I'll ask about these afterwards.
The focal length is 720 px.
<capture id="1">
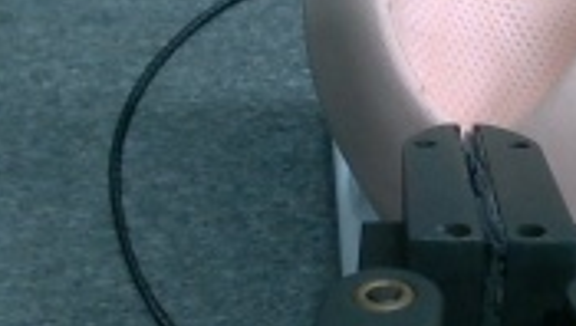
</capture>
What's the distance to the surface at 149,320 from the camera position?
around 76.4 cm
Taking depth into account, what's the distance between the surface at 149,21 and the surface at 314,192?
around 29.5 cm
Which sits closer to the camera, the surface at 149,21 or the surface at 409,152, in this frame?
the surface at 409,152
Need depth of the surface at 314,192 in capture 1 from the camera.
around 83.2 cm
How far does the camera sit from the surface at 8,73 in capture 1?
around 87.9 cm
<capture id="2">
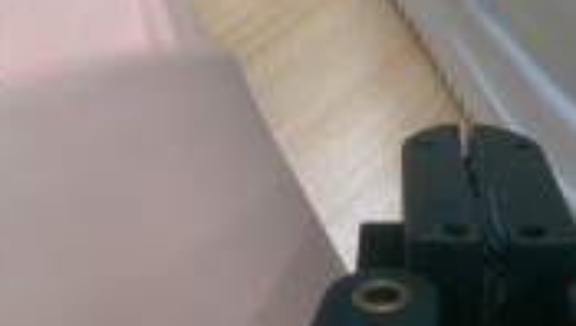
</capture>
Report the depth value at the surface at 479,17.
around 15.8 cm
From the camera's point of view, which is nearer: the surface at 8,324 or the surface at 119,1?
the surface at 8,324
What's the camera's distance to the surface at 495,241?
around 8.1 cm
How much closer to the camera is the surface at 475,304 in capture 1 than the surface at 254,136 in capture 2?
10.5 cm
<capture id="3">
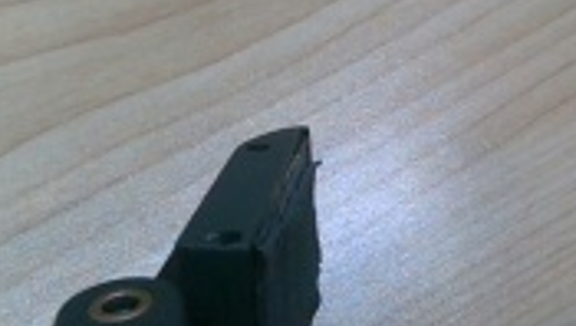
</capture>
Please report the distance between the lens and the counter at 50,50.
around 14.6 cm
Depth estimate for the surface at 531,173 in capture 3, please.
around 14.1 cm
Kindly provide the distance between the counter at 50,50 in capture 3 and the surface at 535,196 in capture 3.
around 9.7 cm
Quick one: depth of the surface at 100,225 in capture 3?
around 13.0 cm
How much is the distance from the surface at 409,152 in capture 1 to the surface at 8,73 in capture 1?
around 84.8 cm
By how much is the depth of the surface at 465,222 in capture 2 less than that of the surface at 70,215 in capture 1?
72.7 cm
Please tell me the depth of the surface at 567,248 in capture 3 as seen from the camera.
around 13.3 cm
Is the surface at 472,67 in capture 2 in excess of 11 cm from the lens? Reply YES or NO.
YES
